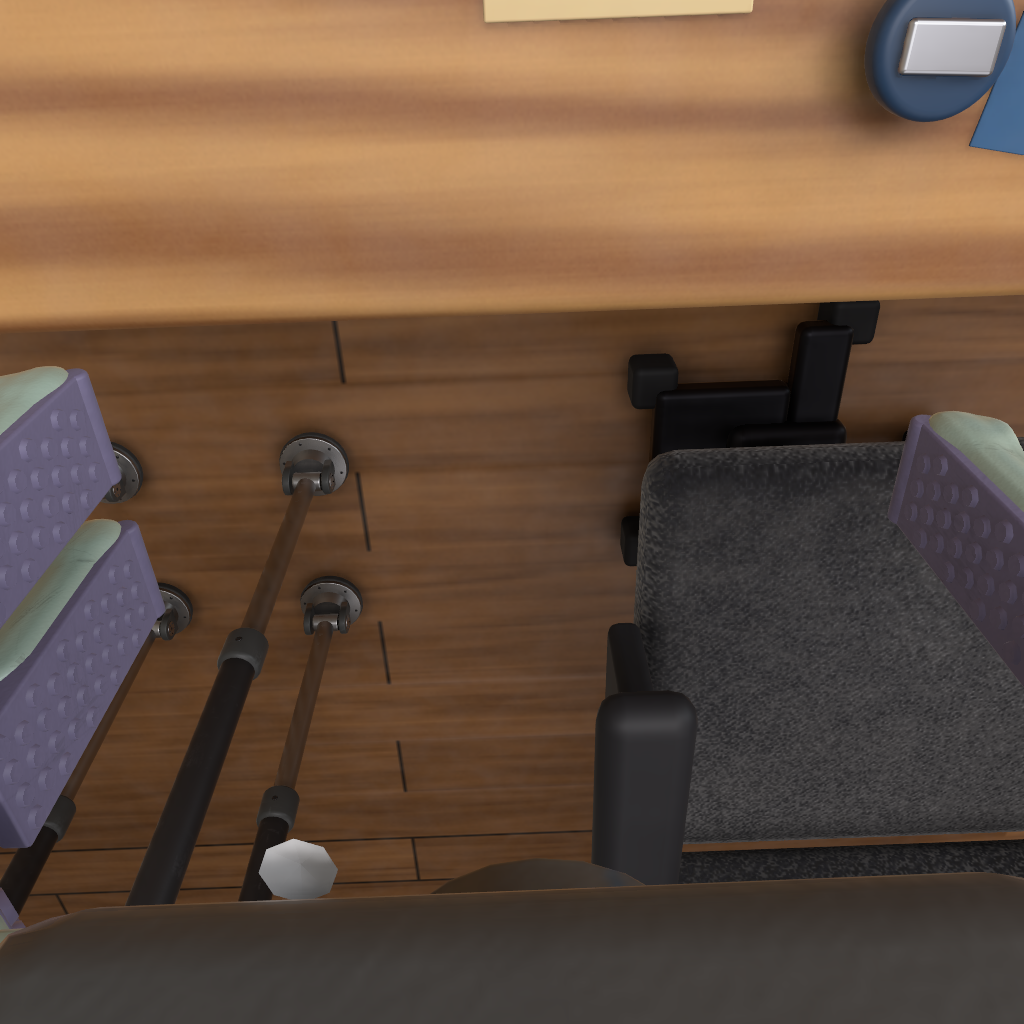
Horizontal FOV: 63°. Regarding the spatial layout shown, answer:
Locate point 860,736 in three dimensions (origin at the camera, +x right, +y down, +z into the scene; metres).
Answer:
(0.352, 0.227, 0.850)

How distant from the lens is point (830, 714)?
83.2 cm

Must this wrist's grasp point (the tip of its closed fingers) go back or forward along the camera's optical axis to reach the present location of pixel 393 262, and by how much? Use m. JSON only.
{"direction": "forward", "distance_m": 0.193}

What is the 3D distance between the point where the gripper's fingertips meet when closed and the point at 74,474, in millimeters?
63

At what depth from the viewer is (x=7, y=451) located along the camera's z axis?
0.334 ft

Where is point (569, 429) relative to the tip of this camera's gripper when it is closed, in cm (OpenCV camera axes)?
(8.1, -11.2, 106.1)

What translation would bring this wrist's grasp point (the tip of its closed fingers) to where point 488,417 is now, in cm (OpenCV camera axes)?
(-3.3, -12.8, 104.8)

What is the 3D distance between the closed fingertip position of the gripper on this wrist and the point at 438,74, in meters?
0.217

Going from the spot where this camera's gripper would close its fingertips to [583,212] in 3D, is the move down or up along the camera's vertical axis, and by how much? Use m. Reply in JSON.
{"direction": "up", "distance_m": 0.108}

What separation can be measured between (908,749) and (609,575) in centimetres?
55.4

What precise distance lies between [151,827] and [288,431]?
37.19 inches

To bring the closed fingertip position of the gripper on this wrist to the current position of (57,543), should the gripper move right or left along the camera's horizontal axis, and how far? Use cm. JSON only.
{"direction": "left", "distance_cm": 6.1}

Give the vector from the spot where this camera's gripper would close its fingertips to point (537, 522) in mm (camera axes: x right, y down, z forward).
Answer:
(38, 21, 1145)

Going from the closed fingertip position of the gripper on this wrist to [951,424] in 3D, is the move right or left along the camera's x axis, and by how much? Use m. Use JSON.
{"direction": "right", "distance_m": 0.063}

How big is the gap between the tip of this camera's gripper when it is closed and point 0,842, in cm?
8.3

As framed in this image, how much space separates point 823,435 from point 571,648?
0.548m

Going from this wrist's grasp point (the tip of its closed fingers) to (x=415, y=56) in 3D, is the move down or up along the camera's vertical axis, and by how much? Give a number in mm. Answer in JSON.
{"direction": "up", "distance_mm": 151}

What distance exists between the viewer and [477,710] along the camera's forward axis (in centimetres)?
149.0

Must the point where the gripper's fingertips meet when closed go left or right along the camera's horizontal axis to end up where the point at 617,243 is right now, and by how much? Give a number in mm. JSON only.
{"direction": "right", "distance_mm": 40}

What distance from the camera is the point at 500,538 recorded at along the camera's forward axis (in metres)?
1.292
